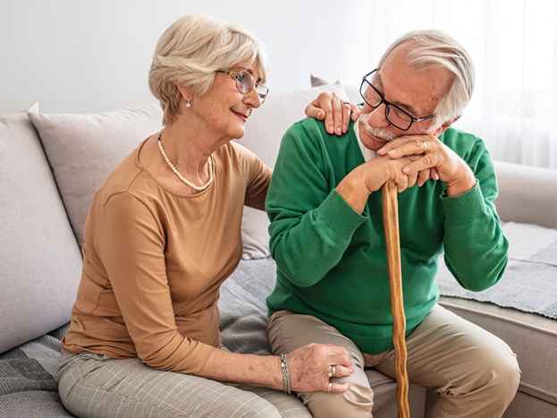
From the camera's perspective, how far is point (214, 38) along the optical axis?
1.40m

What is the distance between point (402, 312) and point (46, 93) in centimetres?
142

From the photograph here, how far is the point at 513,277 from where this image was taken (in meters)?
2.04

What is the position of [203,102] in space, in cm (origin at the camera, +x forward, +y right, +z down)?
(143, -15, -21)

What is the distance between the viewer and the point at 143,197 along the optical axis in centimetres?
138

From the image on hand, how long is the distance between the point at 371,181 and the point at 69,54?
1.33 meters

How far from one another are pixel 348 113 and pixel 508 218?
1121 mm

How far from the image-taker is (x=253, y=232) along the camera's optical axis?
223 cm

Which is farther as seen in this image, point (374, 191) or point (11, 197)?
point (11, 197)

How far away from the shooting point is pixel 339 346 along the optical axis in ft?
4.88

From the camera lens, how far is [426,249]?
63.4 inches

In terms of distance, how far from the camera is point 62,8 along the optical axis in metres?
2.29

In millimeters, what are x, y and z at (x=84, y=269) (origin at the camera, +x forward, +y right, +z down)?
(1502, -395, 124)

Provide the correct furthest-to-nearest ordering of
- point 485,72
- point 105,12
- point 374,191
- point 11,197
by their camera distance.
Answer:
point 485,72 > point 105,12 > point 11,197 > point 374,191

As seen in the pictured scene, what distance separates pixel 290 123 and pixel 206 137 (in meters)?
0.88

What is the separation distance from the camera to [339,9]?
10.5ft

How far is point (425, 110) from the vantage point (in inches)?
55.8

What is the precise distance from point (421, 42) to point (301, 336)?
645 millimetres

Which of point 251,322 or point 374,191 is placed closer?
point 374,191

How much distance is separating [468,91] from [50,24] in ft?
4.63

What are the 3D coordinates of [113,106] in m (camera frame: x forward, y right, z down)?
(2.51, -0.56, -0.35)

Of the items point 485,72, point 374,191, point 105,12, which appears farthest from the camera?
point 485,72
